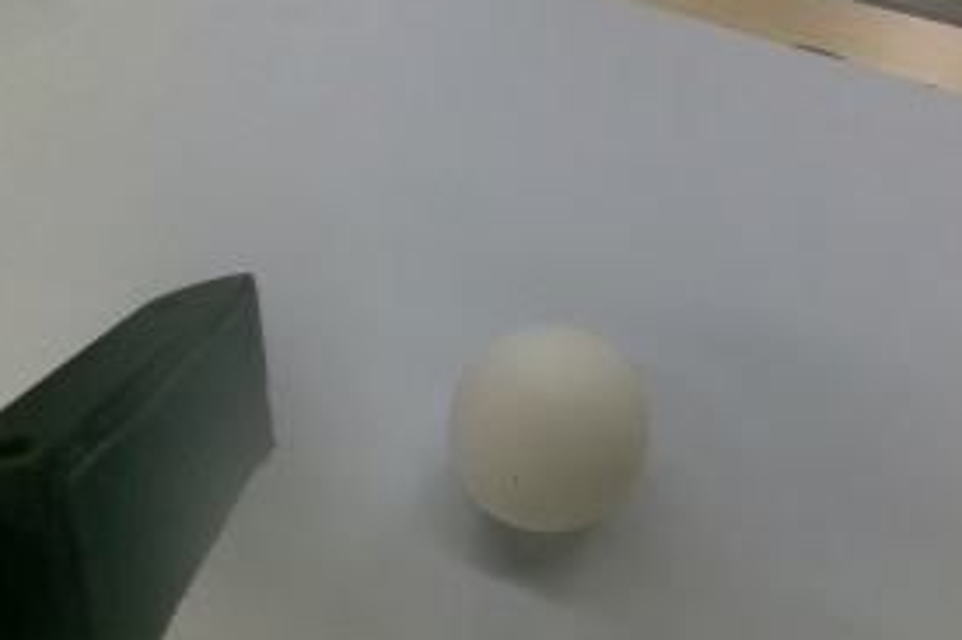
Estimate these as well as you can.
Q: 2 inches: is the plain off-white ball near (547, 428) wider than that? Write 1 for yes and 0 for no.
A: 0
